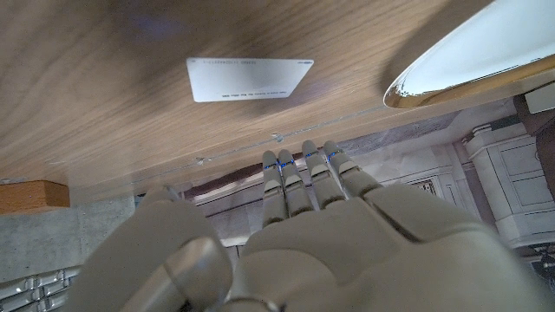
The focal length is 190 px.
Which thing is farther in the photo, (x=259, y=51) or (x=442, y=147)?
(x=442, y=147)

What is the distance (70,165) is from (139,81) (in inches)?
8.91

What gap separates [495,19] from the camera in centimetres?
14.2

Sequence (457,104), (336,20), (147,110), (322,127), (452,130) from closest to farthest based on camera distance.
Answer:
(336,20) < (147,110) < (322,127) < (457,104) < (452,130)

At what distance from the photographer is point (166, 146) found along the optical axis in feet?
0.858

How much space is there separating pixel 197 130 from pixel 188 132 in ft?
0.034

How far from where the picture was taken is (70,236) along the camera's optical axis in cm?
61.3

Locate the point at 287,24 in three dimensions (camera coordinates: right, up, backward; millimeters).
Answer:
(7, 69, -106)

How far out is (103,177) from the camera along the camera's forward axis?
0.351 m

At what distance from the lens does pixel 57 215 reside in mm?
594

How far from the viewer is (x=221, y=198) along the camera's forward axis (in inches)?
27.51

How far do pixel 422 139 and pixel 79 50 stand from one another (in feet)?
2.125

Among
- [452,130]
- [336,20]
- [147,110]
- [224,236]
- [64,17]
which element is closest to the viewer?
[64,17]

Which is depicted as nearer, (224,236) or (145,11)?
(145,11)

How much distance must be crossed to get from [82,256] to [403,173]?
1.015 metres

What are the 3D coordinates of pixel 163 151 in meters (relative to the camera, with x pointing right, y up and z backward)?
(-0.159, 0.014, -0.279)

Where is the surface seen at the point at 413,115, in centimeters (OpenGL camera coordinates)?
(30.7, 9.4, -42.6)

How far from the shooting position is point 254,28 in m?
0.103

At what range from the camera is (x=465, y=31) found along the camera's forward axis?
0.147 meters

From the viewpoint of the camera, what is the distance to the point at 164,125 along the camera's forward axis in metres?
0.195

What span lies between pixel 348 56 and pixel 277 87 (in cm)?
6.0

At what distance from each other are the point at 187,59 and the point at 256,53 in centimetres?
4.1
